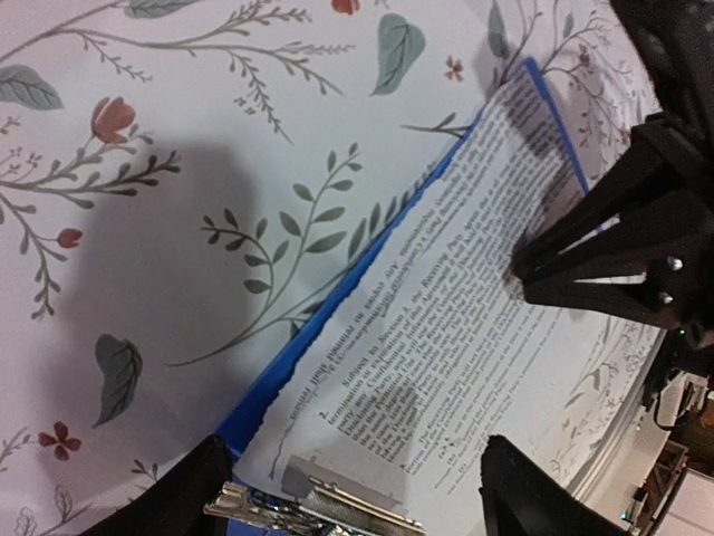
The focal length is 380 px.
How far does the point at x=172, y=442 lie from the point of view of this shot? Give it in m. Roughly 0.09 m from the viewpoint.
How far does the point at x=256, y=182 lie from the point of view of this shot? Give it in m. Roughly 0.10 m from the viewpoint.
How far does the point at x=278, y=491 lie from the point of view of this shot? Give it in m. Roughly 0.10 m from the viewpoint.
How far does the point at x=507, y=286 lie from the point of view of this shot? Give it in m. Roughly 0.15 m from the viewpoint.
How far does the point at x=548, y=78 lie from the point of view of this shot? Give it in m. Roughly 0.16 m from the viewpoint.
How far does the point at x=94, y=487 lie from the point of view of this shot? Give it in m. Roughly 0.08 m from the viewpoint.
